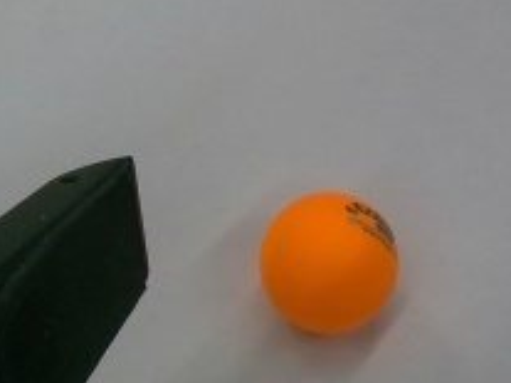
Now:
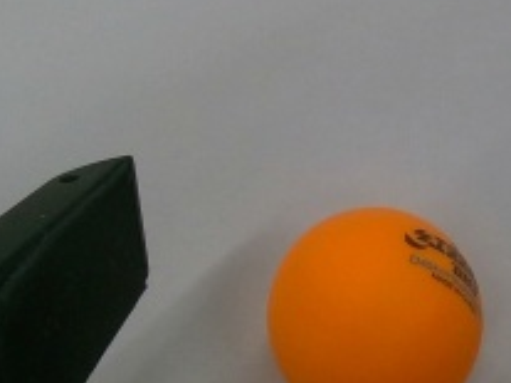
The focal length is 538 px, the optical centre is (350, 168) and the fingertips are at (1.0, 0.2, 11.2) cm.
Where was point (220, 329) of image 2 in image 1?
[220, 289]
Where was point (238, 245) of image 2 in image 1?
[227, 231]
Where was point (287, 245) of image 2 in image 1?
[265, 227]
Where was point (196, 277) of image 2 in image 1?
[197, 256]
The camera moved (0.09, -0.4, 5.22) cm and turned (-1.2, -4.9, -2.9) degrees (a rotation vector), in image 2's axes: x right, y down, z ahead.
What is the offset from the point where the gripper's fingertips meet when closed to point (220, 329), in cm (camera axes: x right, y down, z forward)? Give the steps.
In image 1: (220, 289)
Lens distortion: small
With the camera's turn undone = (220, 289) rotated by (1.2, 4.9, 2.9) degrees = (263, 270)
Disparity in y = 270 − 329 = -59 px
Pixels from centre = 270 − 168 = 102 px
Depth = (focal length × move down − pixels from centre × move ahead) / disparity = (538 × (-0.4) − 102 × 5.22) / (-59) = (-215.2 − 532.44) / (-59) = -747.64 / (-59) = 12.7 cm
Right of the camera = (x − centre x) × depth / focal length = (220 − 350) × 12.7 / 538 = -3.1 cm
Down from the camera = (y − centre y) × depth / focal length = (329 − 168) × 12.7 / 538 = 3.8 cm
Offset = (right, down, depth) − fingertips = (-3.1, 3.8, 12.7) − (1.0, 0.2, 11.2) = (-4.1, 3.6, 1.5) cm
Between the fingers? no
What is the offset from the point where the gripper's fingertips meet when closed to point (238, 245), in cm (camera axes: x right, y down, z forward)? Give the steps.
In image 1: (227, 231)
Lens distortion: small
With the camera's turn undone = (227, 231) rotated by (1.2, 4.9, 2.9) degrees = (272, 214)
Disparity in x = 272 − 238 = 34 px
Pixels from centre = 272 − 350 = -78 px
Depth = (focal length × move right − pixels from centre × move ahead) / disparity = (538 × 0.09 − (-78) × 5.22) / 34 = (48.42 − (-407.16)) / 34 = 455.58 / 34 = 13.4 cm
Right of the camera = (x − centre x) × depth / focal length = (238 − 350) × 13.4 / 538 = -2.8 cm
Down from the camera = (y − centre y) × depth / focal length = (245 − 168) × 13.4 / 538 = 1.9 cm
Offset = (right, down, depth) − fingertips = (-2.8, 1.9, 13.4) − (1.0, 0.2, 11.2) = (-3.8, 1.7, 2.2) cm
Between the fingers? no
